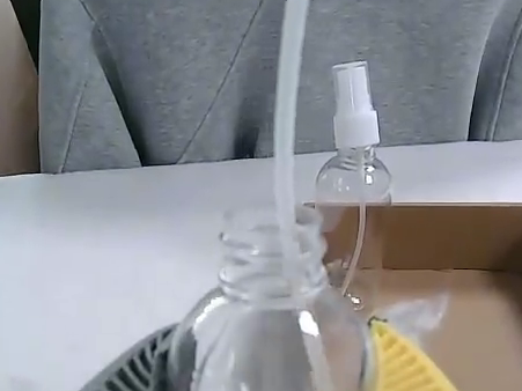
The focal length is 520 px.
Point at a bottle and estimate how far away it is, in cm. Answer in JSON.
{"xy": [354, 179], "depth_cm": 28.6}
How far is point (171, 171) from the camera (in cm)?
47.2
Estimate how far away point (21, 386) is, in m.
0.293
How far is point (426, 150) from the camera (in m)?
0.496
